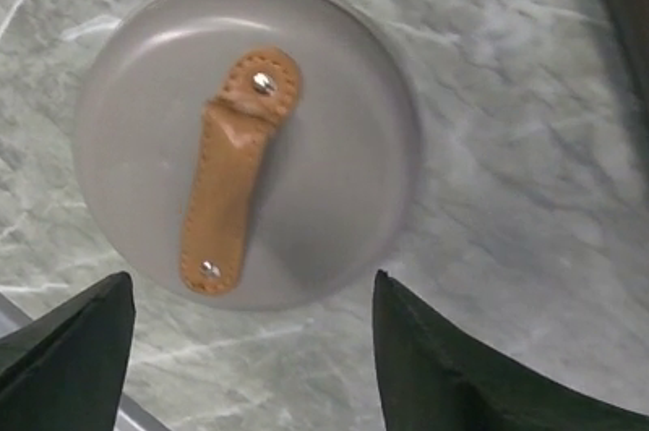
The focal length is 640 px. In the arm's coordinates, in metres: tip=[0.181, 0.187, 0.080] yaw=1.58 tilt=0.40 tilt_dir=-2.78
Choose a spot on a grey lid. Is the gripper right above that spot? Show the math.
Grey lid: pixel (341, 164)
Where the gripper would land: (278, 198)
Gap right in the image ≈ 0.018 m
Gap up in the image ≈ 0.012 m
Image right, in the arm's axes = (cos(yaw), sin(yaw)) = (cos(1.58), sin(1.58)) = (-0.009, 1.000)
Image up, in the arm's axes = (-sin(yaw), cos(yaw)) = (-1.000, -0.009)
Move = gap right × image right + gap up × image up = 0.018 × (-0.009, 1.000) + 0.012 × (-1.000, -0.009) = (-0.012, 0.018) m
New position = tip + move = (0.181, 0.187) + (-0.012, 0.018) = (0.169, 0.205) m
Distance to move = √((-0.012)² + 0.018²) = 0.022 m
Lined up (within 0.02 m)? 0.022 ≥ 0.02, so no
